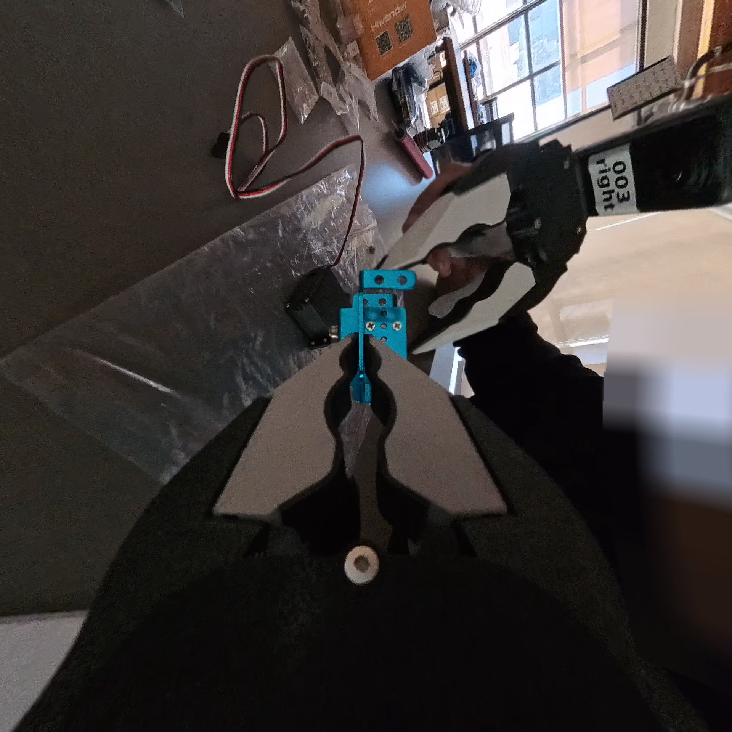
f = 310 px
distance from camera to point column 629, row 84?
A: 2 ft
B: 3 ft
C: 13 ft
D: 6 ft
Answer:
D: 6 ft
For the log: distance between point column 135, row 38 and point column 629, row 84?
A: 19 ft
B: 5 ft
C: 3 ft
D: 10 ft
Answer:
D: 10 ft
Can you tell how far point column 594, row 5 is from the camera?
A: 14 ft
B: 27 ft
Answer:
A: 14 ft
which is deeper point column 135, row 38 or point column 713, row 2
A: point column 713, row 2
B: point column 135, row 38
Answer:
A: point column 713, row 2
